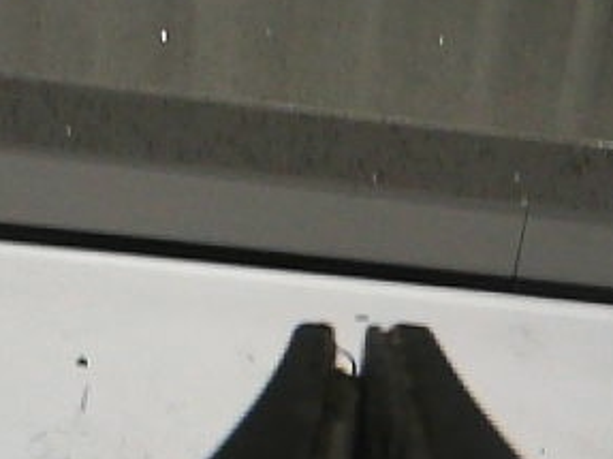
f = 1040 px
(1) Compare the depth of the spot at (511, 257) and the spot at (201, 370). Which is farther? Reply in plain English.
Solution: Between the spot at (511, 257) and the spot at (201, 370), the one lying at greater depth is the spot at (511, 257).
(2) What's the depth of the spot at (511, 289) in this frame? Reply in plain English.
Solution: The distance between the camera and the spot at (511, 289) comes out to 61.0 cm.
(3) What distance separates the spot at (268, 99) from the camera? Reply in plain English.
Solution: The distance between the camera and the spot at (268, 99) comes out to 57.2 cm.
